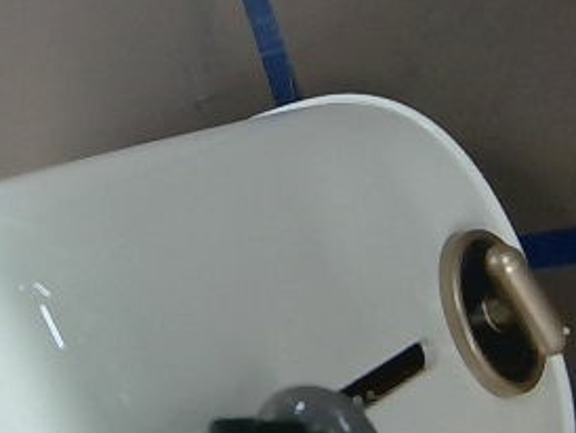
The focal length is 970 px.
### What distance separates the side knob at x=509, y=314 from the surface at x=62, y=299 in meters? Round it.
About 0.12 m.

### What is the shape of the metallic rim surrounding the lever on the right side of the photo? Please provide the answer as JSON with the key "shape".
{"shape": "round"}

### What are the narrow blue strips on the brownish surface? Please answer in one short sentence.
They appear to be strips of blue tape.

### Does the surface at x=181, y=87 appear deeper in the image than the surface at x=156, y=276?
Yes

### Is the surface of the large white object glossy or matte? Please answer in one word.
Glossy

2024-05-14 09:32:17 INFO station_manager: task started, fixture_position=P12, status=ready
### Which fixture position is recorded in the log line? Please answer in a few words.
Fixture position P12

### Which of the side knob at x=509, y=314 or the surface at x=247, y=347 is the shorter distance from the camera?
That's the surface at x=247, y=347.

